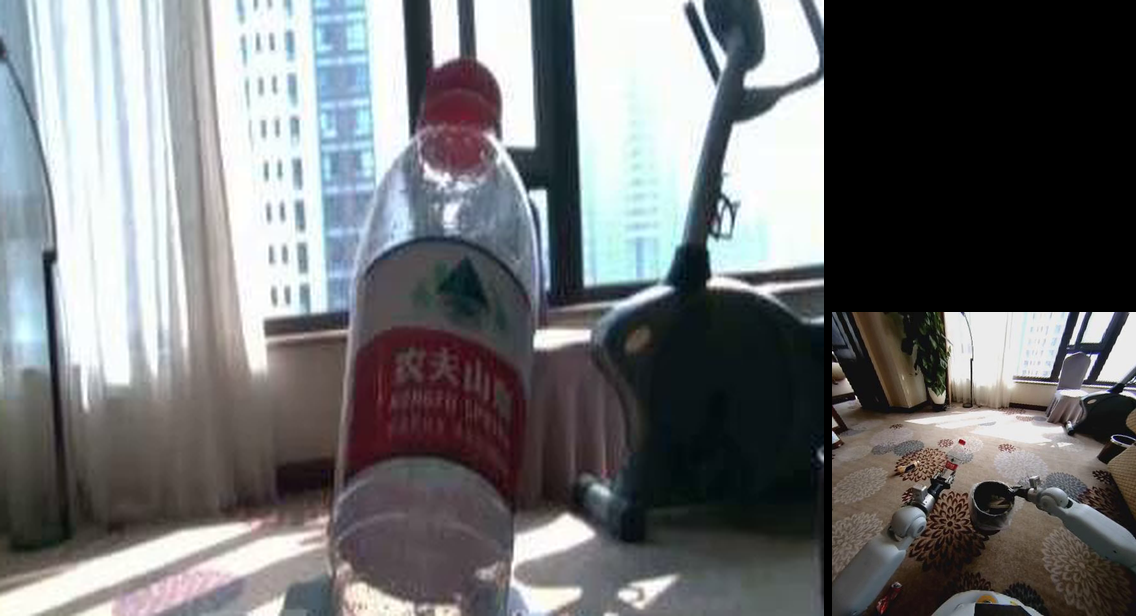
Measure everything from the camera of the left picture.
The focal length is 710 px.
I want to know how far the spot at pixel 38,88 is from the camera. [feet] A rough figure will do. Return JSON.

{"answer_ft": 9}

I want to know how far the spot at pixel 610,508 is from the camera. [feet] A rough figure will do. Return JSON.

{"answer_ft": 7}

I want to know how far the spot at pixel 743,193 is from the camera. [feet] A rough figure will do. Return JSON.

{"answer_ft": 11}

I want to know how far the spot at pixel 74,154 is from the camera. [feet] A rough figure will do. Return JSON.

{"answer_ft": 9}

